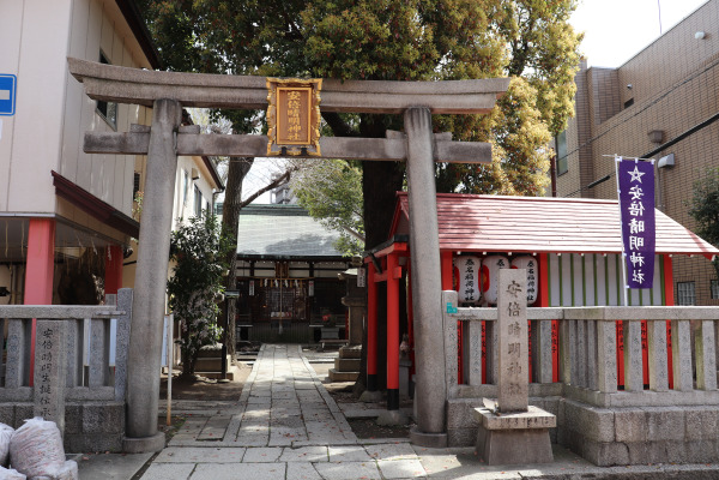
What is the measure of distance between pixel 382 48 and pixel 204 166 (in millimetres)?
14898

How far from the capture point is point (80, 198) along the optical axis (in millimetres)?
9375

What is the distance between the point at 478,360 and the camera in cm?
778

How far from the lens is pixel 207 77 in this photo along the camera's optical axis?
26.2ft

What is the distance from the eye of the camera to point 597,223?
10984 mm

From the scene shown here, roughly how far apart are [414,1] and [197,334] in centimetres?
912

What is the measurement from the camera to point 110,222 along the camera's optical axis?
10.9 m

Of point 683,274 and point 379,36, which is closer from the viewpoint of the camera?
point 379,36

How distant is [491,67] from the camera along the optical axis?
1109cm

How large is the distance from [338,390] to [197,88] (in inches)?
314

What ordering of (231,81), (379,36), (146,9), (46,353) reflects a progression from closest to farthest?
(46,353), (231,81), (379,36), (146,9)

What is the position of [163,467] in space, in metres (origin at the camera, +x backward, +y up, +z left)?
(-6.64, -2.65, 2.28)

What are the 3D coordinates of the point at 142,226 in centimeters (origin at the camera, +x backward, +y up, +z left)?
(-763, 18, 291)

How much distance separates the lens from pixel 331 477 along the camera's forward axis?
6426 mm

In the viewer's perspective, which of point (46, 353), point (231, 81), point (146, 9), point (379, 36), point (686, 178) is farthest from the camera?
point (686, 178)

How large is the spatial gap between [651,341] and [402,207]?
4.93 m

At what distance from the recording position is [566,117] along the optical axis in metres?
14.6

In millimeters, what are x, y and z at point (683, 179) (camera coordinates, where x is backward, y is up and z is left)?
(-17375, 1846, -9887)

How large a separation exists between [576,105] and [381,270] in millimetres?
15021

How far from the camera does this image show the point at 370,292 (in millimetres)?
12055

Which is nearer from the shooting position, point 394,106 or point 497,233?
point 394,106

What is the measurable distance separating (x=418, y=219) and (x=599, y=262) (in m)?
4.46
